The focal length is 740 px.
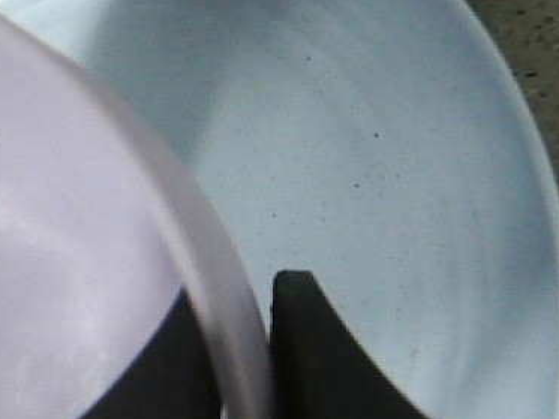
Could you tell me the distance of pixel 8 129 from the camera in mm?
139

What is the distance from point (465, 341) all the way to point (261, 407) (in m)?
0.09

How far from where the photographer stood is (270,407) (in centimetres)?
9.8

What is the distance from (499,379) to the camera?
0.16 meters

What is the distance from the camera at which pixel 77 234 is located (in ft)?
0.48

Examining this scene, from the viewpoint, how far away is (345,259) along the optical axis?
182mm

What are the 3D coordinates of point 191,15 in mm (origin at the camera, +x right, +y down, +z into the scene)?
(-23, -50, 189)

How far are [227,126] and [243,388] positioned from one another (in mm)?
104

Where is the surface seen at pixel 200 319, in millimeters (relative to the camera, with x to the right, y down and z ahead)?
(-10, 14, 100)

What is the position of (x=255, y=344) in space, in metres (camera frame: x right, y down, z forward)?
(-0.003, 0.019, 0.107)

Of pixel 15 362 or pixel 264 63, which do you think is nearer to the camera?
pixel 15 362

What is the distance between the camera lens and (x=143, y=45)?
19.2 centimetres

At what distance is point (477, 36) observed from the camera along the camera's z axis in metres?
0.15

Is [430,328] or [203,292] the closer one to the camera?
[203,292]

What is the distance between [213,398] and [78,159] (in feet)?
0.22

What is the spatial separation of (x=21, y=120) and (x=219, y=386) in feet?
0.24

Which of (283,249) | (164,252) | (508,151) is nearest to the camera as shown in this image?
(164,252)

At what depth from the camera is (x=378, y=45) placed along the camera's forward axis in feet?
0.57

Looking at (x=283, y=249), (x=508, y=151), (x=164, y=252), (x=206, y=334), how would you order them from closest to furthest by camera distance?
(x=206, y=334) < (x=164, y=252) < (x=508, y=151) < (x=283, y=249)

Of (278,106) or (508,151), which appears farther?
(278,106)

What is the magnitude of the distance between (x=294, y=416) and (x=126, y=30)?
0.14 m

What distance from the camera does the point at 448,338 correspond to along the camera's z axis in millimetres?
174

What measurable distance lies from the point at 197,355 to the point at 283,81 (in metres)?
0.11
